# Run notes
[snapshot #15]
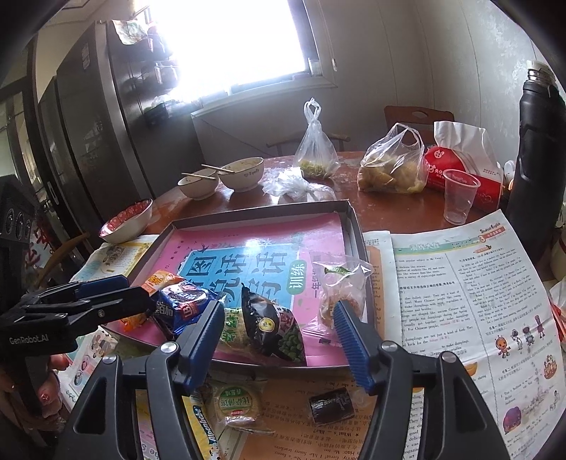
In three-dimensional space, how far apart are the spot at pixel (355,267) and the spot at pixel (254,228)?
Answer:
around 194 mm
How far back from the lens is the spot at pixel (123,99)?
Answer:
around 608 mm
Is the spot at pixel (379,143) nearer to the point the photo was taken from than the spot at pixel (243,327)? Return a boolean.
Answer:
false
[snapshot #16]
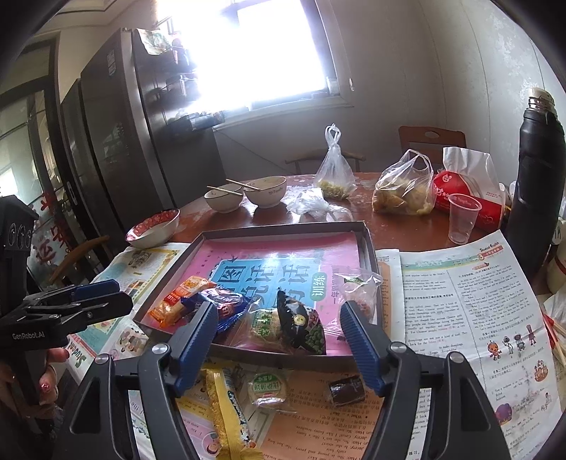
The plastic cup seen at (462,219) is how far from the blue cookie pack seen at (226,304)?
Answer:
around 384 mm
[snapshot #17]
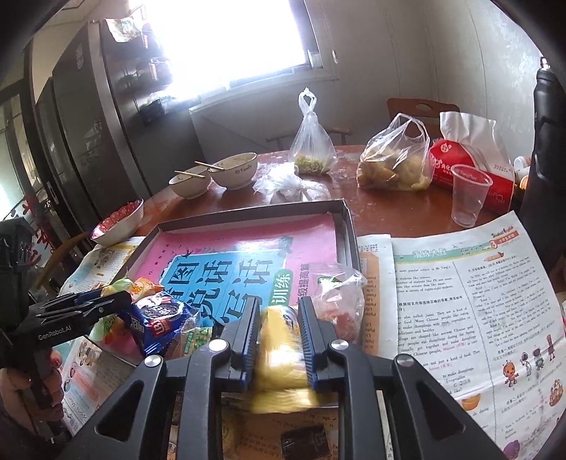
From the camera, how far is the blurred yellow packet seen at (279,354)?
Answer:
around 93 mm
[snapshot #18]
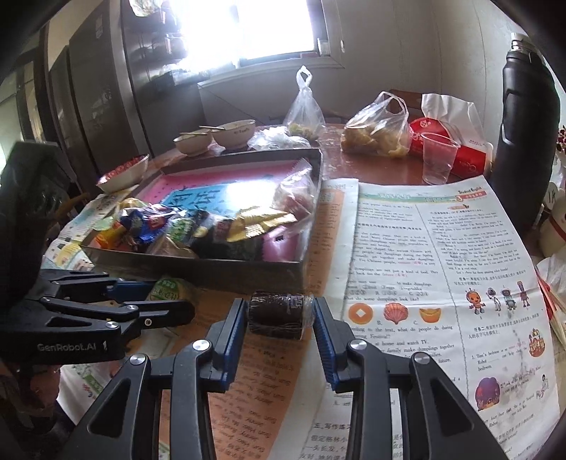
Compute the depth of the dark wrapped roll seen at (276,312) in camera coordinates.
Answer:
around 106 mm
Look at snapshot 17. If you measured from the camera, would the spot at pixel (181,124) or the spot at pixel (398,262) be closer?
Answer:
the spot at pixel (398,262)
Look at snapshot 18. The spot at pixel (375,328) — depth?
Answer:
around 135 mm
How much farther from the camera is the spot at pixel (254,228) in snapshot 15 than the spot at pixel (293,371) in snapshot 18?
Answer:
208 mm
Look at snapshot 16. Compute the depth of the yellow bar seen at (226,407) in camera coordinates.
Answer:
around 149 mm
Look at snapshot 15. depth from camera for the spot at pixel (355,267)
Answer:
around 169 mm
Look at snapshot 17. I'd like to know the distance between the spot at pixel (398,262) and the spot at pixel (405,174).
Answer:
around 181 mm
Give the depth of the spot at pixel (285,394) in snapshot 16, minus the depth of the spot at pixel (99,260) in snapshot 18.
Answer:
-48 mm
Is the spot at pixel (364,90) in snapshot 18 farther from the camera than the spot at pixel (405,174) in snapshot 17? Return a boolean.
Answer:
true
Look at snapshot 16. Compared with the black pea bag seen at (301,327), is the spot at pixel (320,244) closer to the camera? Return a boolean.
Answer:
false
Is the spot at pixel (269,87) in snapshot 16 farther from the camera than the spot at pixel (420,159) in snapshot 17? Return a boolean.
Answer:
true
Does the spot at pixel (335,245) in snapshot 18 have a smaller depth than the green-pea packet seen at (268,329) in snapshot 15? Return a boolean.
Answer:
false
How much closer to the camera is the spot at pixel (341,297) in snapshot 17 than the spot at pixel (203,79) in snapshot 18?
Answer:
788 mm
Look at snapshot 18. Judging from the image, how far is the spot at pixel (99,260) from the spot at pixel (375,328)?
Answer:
around 307 mm
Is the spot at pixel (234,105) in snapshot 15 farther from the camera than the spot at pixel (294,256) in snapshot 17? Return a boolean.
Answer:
true
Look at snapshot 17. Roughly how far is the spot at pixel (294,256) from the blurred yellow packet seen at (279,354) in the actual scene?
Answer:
around 153 mm
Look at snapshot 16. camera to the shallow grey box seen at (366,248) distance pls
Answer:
around 301 mm
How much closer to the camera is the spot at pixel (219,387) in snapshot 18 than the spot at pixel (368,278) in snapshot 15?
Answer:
115 mm
